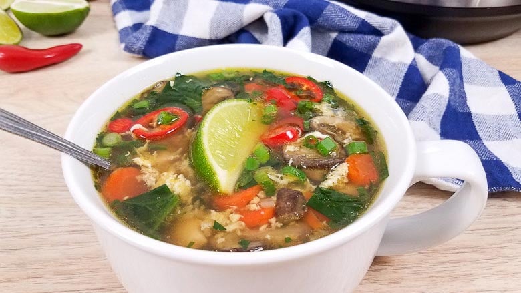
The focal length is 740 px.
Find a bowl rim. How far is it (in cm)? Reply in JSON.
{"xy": [238, 257], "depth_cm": 26.3}
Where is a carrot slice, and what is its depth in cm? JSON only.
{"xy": [236, 198], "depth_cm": 31.6}
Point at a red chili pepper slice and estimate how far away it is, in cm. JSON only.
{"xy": [159, 129], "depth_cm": 35.1}
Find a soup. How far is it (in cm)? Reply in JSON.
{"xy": [239, 161], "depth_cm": 33.2}
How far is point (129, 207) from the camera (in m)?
0.31
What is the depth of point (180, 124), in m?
0.35
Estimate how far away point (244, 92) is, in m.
0.38
